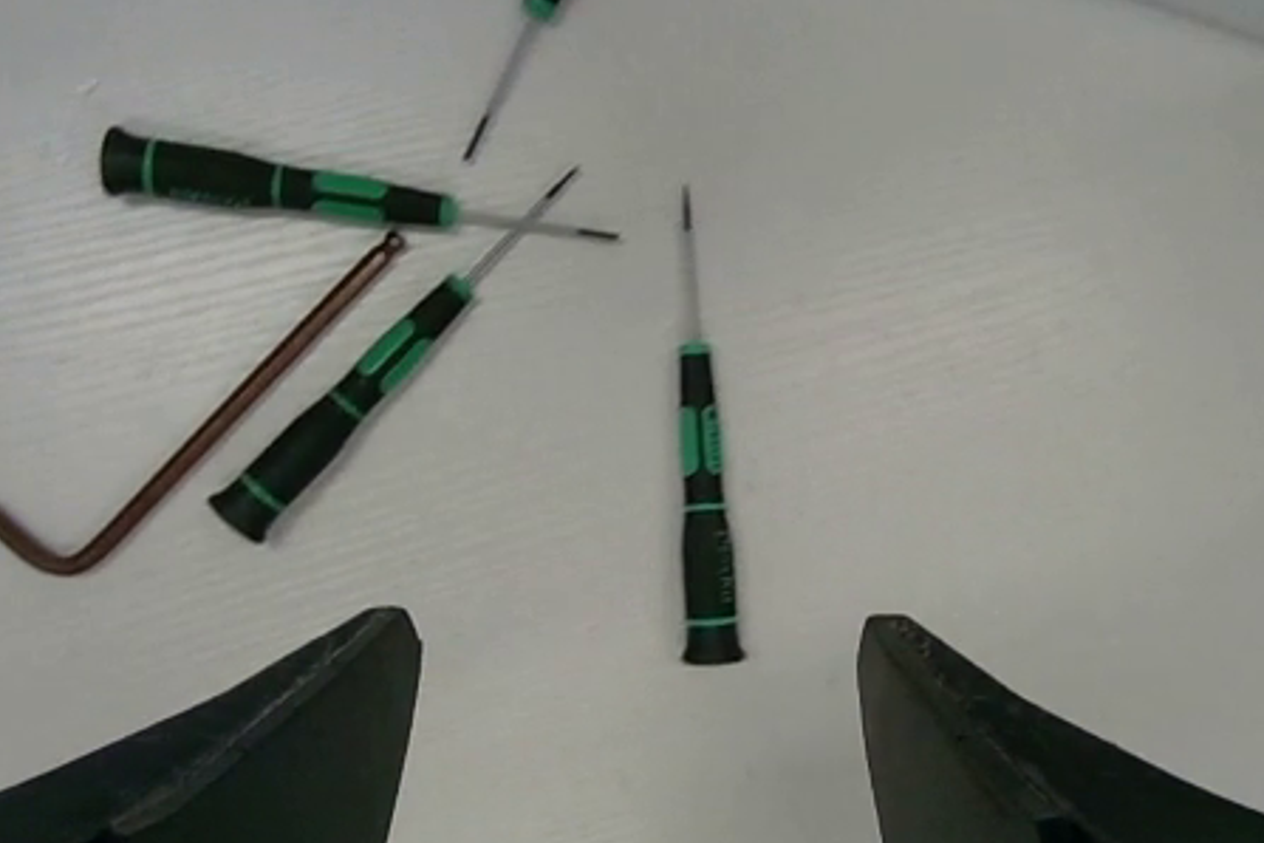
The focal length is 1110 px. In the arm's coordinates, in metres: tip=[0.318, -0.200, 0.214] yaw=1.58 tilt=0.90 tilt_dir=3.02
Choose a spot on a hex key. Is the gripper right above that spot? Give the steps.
Hex key: pixel (63, 564)
Where the gripper would land: (558, 565)
Error right in the image ≈ -0.144 m
Error up in the image ≈ 0.000 m
Image right, in the arm's axes = (cos(yaw), sin(yaw)) = (cos(1.58), sin(1.58)) = (-0.009, 1.000)
Image up, in the arm's axes = (-sin(yaw), cos(yaw)) = (-1.000, -0.009)
Move = error right * image right + error up * image up = -0.144 * (-0.009, 1.000) + 0.000 * (-1.000, -0.009) = (0.001, -0.144) m
Target = tip + move = (0.318, -0.200) + (0.001, -0.144) = (0.319, -0.344) m
Distance to move = sqrt(0.001^2 + (-0.144)^2) = 0.144 m
Lined up (within 0.02 m)? 0.144 >= 0.02, so no
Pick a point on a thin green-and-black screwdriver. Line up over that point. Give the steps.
Thin green-and-black screwdriver: pixel (159, 168)
Where the gripper would land: (558, 565)
Error right in the image ≈ -0.113 m
Error up in the image ≈ 0.112 m
Image right, in the arm's axes = (cos(yaw), sin(yaw)) = (cos(1.58), sin(1.58)) = (-0.009, 1.000)
Image up, in the arm's axes = (-sin(yaw), cos(yaw)) = (-1.000, -0.009)
Move = error right * image right + error up * image up = -0.113 * (-0.009, 1.000) + 0.112 * (-1.000, -0.009) = (-0.111, -0.114) m
Target = tip + move = (0.318, -0.200) + (-0.111, -0.114) = (0.207, -0.314) m
Distance to move = sqrt((-0.111)^2 + (-0.114)^2) = 0.159 m
Lined up to begin with (within 0.02 m)? 0.159 >= 0.02, so no
